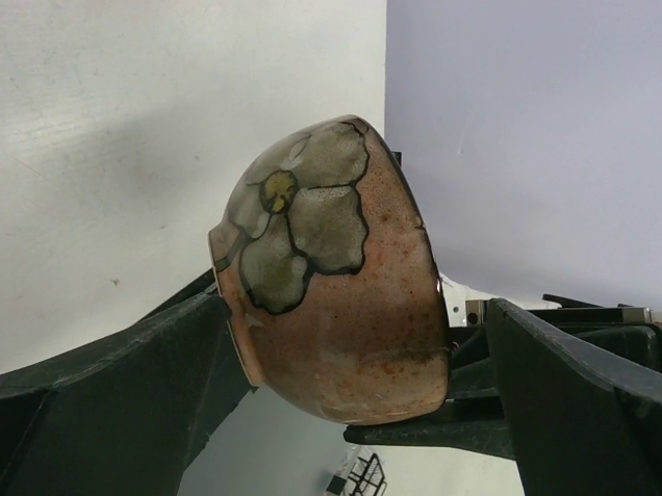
- Compute the depth of the brown bowl @ (326, 270) in camera coordinates. No need to be exact. Reply in plain English.
- Measured from the camera, the brown bowl @ (326, 270) is 0.14 meters away.
